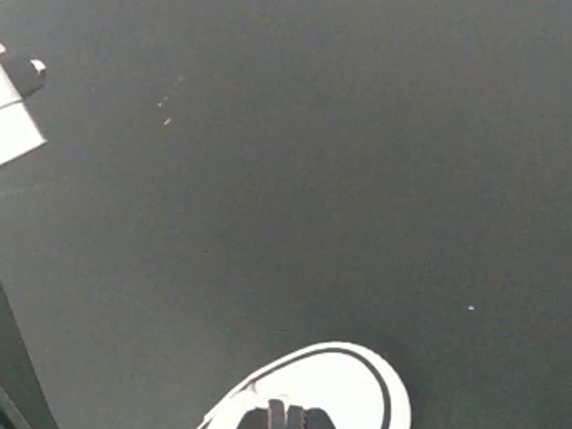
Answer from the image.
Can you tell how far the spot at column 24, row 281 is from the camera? The distance between the lens and the spot at column 24, row 281 is 44 centimetres.
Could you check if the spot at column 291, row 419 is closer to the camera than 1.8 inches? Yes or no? No.
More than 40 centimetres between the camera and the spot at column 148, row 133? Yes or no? Yes.
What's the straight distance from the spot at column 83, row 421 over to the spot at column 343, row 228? The vector from the spot at column 83, row 421 to the spot at column 343, row 228 has a length of 19 centimetres.
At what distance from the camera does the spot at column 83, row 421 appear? The camera is separated from the spot at column 83, row 421 by 37 centimetres.
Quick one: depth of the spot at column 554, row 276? The z-distance from the camera to the spot at column 554, row 276 is 35 centimetres.
